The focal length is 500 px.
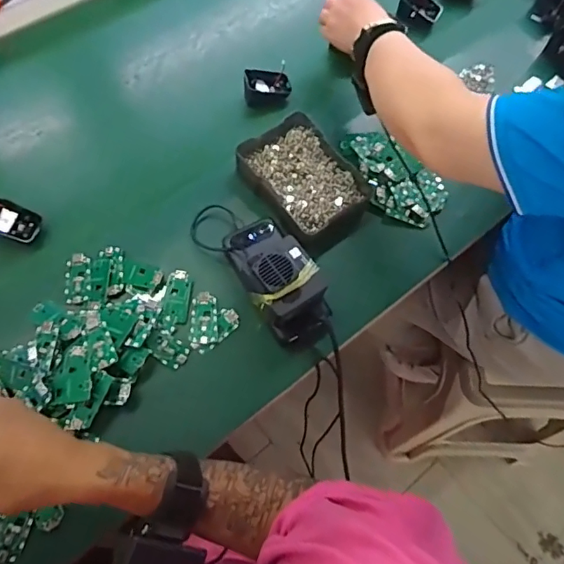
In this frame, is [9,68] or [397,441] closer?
[9,68]

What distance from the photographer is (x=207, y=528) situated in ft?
1.343

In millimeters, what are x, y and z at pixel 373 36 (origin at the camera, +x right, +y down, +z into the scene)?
(109, -294, 595)

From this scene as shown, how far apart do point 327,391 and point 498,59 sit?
2.882ft

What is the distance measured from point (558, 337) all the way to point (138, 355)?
0.553 metres

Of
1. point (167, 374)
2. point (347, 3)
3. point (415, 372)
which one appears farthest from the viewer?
point (415, 372)

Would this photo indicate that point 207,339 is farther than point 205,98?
No

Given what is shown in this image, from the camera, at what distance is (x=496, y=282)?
2.371 ft

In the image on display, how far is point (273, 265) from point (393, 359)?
680 mm

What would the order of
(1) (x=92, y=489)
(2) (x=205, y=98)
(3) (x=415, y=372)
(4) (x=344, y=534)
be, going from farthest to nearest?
1. (3) (x=415, y=372)
2. (2) (x=205, y=98)
3. (1) (x=92, y=489)
4. (4) (x=344, y=534)

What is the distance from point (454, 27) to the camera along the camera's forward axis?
85.4 cm

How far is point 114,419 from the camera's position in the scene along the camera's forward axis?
0.561 m

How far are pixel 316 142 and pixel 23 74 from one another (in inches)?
18.29

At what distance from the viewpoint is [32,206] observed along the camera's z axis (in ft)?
2.122

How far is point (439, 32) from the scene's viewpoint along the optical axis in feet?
2.769

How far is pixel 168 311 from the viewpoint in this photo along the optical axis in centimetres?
59.9

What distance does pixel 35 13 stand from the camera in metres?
0.797

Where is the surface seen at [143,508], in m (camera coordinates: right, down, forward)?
(-0.106, 0.174, 0.381)

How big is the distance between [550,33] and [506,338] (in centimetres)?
51.9

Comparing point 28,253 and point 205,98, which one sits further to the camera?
point 205,98

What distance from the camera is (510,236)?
0.692m

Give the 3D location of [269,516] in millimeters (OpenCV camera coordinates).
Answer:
(-10, 197, 417)

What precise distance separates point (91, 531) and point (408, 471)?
89.0cm
